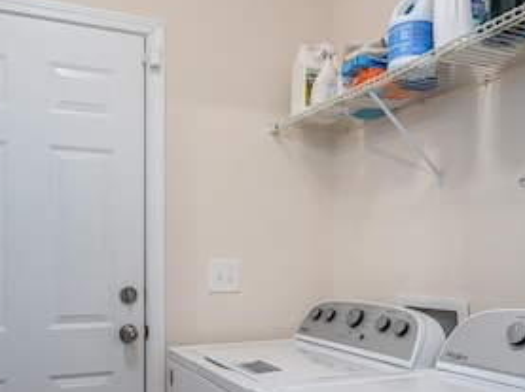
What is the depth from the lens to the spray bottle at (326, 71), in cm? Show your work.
Opposite edges: (330, 45), (314, 105)
Physical size across the line of sight ~ 23.4 cm
Size in pixels = sqrt((330 - 314)**2 + (105 - 45)**2) = 62 px
Focal length ~ 530 px
Depth = focal length * physical size / size in pixels = 530 * 23.4 / 62 = 200.0 cm
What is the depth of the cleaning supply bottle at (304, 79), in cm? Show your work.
Opposite edges: (312, 46), (292, 114)
Physical size across the line of sight ~ 28.3 cm
Size in pixels = sqrt((312 - 292)**2 + (114 - 46)**2) = 71 px
Depth = focal length * physical size / size in pixels = 530 * 28.3 / 71 = 211.3 cm
